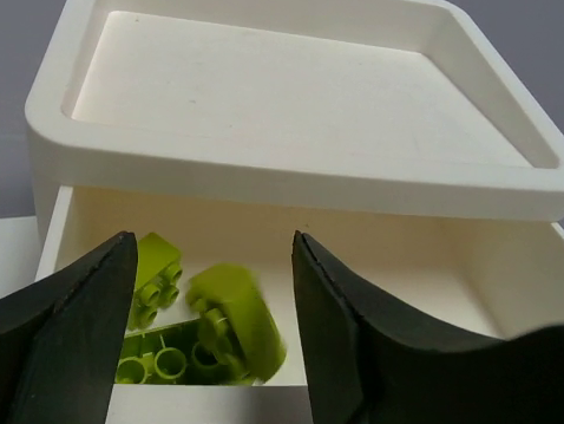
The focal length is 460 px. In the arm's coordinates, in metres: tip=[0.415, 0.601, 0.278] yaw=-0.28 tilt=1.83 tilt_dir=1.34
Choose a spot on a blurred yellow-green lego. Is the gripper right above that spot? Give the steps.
Blurred yellow-green lego: pixel (240, 333)
Spot straight below the gripper: (187, 356)
Error right in the picture ≈ 0.020 m
Error up in the picture ≈ 0.007 m
Picture right, in the arm's axes = (cos(yaw), sin(yaw)) = (cos(-0.28), sin(-0.28)) = (0.961, -0.276)
Picture up, in the arm's axes = (-sin(yaw), cos(yaw)) = (0.276, 0.961)
Move = error right × picture right + error up × picture up = 0.020 × (0.961, -0.276) + 0.007 × (0.276, 0.961) = (0.021, 0.001) m
New position = tip + move = (0.415, 0.601) + (0.021, 0.001) = (0.436, 0.602) m
Length of the move = √(0.021² + 0.001²) = 0.021 m
Lined up (within 0.02 m)? 0.021 ≥ 0.02, so no
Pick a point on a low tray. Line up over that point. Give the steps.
Low tray: pixel (209, 410)
Spot straight below the gripper: (187, 356)
Error right in the picture ≈ 0.005 m
Error up in the picture ≈ -0.041 m
Picture right, in the arm's axes = (cos(yaw), sin(yaw)) = (cos(-0.28), sin(-0.28)) = (0.961, -0.276)
Picture up, in the arm's axes = (-sin(yaw), cos(yaw)) = (0.276, 0.961)
Move = error right × picture right + error up × picture up = 0.005 × (0.961, -0.276) + (-0.041) × (0.276, 0.961) = (-0.007, -0.041) m
New position = tip + move = (0.415, 0.601) + (-0.007, -0.041) = (0.408, 0.560) m
Length of the move = √((-0.007)² + (-0.041)²) = 0.042 m
Lined up before moving (within 0.02 m)? 0.042 ≥ 0.02, so no
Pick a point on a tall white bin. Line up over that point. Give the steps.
Tall white bin: pixel (303, 180)
Spot straight below the gripper: (187, 356)
Error right in the picture ≈ 0.037 m
Error up in the picture ≈ 0.050 m
Picture right, in the arm's axes = (cos(yaw), sin(yaw)) = (cos(-0.28), sin(-0.28)) = (0.961, -0.276)
Picture up, in the arm's axes = (-sin(yaw), cos(yaw)) = (0.276, 0.961)
Move = error right × picture right + error up × picture up = 0.037 × (0.961, -0.276) + 0.050 × (0.276, 0.961) = (0.049, 0.038) m
New position = tip + move = (0.415, 0.601) + (0.049, 0.038) = (0.464, 0.639) m
Length of the move = √(0.049² + 0.038²) = 0.062 m
Lined up before moving (within 0.02 m)? 0.062 ≥ 0.02, so no
